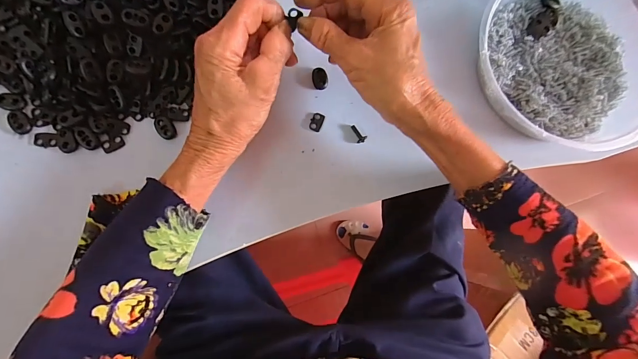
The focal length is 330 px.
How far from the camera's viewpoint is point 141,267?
0.772ft

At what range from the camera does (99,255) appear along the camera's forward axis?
0.770 ft

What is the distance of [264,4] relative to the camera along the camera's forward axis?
23.8 centimetres

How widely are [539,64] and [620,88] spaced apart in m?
0.082

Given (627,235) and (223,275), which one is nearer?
(223,275)

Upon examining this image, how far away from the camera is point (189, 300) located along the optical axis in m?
0.418

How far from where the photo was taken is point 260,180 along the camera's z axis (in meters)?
0.303

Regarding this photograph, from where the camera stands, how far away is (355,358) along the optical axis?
36.8 centimetres

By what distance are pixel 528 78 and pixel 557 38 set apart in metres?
0.061

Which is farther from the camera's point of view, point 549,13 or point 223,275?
point 223,275

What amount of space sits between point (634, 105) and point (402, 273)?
0.332 metres

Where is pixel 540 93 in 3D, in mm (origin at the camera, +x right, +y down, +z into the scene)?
(222, -87, 327)

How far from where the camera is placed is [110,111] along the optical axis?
0.930 feet

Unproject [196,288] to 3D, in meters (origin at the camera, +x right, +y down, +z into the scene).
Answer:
(-0.158, 0.141, 0.421)

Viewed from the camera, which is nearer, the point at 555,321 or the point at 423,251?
the point at 555,321

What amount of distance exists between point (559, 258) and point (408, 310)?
0.906ft

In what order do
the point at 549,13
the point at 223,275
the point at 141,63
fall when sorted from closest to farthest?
the point at 141,63
the point at 549,13
the point at 223,275

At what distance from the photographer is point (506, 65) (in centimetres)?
33.0

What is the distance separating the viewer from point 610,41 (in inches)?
13.25

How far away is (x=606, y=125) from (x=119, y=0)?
0.468 m

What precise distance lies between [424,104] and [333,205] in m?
0.134

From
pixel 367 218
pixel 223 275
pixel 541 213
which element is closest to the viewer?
pixel 541 213

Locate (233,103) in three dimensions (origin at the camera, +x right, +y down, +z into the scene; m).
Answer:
(-0.062, -0.054, 0.234)
